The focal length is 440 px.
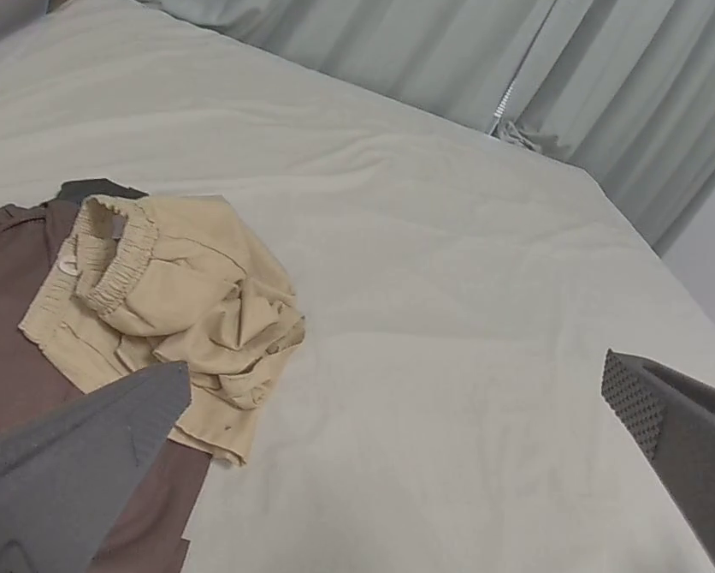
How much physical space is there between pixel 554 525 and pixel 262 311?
0.44 meters

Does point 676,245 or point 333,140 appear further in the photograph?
point 676,245

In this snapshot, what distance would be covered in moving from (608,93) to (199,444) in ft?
5.63

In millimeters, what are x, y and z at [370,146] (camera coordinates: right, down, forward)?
(30, -331, 1033)

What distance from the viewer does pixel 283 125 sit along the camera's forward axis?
926 millimetres

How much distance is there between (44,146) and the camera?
56.3 cm

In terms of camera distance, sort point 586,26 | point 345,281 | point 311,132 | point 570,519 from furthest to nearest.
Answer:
point 586,26
point 311,132
point 345,281
point 570,519

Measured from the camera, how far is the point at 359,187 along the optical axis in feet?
2.90

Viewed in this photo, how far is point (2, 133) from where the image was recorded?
0.53m

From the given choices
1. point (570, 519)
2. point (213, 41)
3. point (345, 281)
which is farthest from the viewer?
point (213, 41)

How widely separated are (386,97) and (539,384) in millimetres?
1032

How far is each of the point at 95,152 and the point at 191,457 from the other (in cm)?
47.0

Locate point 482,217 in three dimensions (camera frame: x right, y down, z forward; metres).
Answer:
(0.293, -0.152, 1.014)

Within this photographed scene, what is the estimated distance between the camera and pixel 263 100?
3.191ft

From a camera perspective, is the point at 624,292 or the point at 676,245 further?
the point at 676,245

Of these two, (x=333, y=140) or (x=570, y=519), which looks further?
(x=333, y=140)

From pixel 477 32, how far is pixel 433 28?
0.15m

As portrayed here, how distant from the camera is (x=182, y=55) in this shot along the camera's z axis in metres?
0.95

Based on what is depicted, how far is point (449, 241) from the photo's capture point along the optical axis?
2.882 ft

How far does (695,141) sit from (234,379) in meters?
2.11

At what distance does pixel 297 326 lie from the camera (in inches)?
21.02

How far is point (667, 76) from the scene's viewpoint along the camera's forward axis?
1.38 metres

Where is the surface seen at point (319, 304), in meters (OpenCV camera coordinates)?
(-0.053, 0.026, 0.632)
